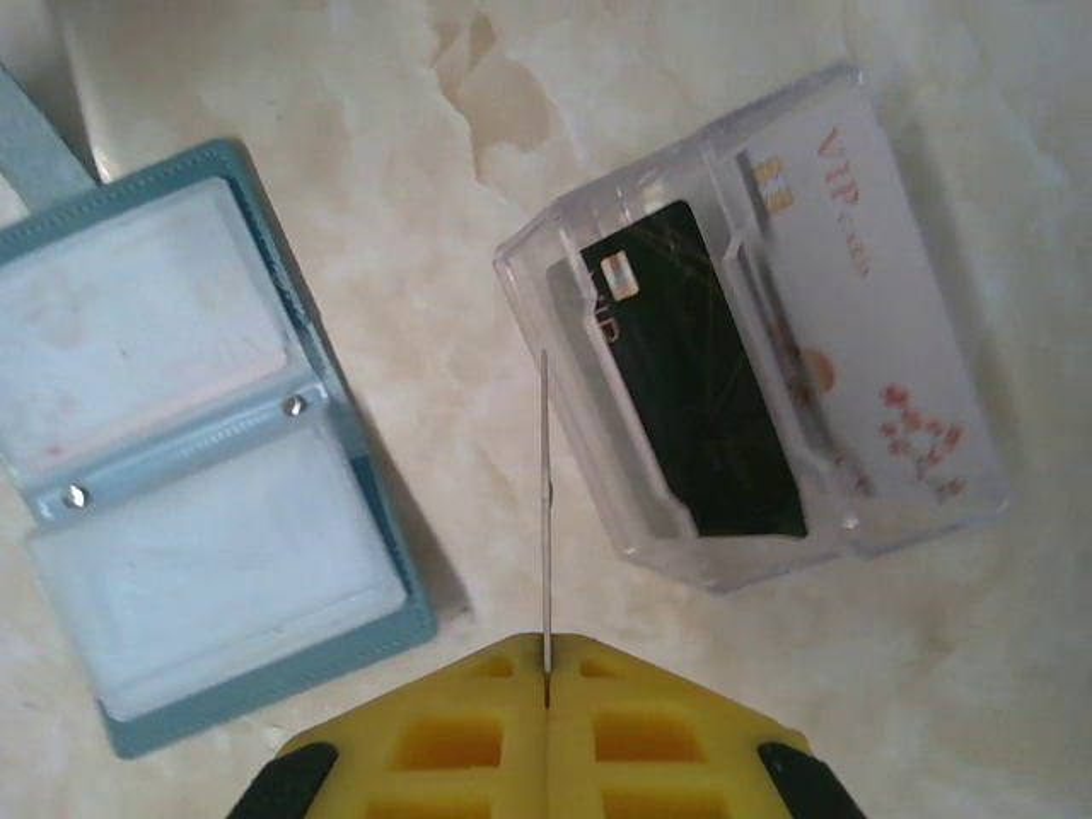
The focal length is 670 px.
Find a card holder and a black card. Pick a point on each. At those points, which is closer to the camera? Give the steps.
Card holder: pixel (217, 550), depth ≈ 18.9 cm
Black card: pixel (669, 331), depth ≈ 16.0 cm
Depths: 16.0 < 18.9
Closer to the camera: black card
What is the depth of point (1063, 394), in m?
0.206
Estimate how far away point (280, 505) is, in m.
0.188
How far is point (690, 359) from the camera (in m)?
0.160
